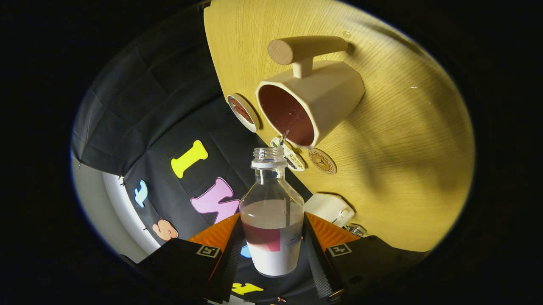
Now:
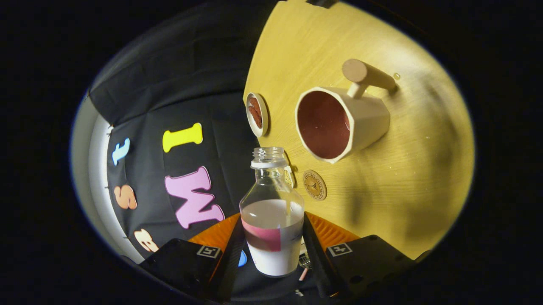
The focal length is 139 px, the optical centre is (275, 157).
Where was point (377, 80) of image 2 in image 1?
[318, 49]
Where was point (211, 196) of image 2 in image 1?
[237, 201]
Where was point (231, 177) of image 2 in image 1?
[250, 177]
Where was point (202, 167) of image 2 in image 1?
[219, 178]
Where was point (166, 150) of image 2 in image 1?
[180, 176]
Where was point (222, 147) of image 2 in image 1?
[228, 153]
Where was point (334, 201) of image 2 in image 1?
[346, 172]
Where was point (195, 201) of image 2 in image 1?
[225, 211]
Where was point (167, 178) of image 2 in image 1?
[192, 200]
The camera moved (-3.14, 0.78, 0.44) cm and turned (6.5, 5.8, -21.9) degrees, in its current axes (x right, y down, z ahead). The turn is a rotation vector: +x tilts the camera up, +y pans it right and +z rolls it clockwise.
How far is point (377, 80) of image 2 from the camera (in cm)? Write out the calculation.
Same point in image 1: (318, 49)
Lens distortion: too large to triangulate
Depth by eye ~ 7.3 cm
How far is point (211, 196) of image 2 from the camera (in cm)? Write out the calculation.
Same point in image 1: (237, 201)
Lens distortion: too large to triangulate
Depth by eye ~ 63.9 cm
